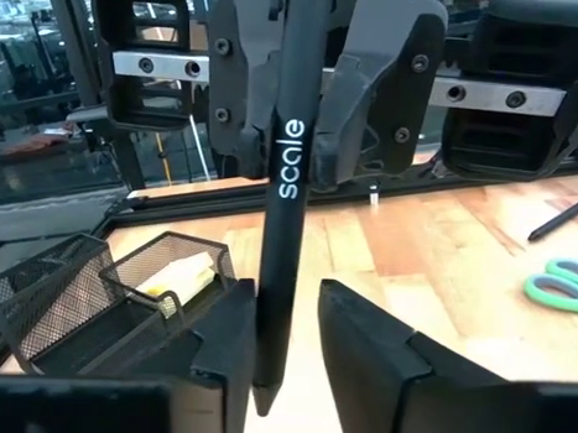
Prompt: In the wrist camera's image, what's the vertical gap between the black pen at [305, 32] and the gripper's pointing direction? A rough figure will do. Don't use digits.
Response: up seven centimetres

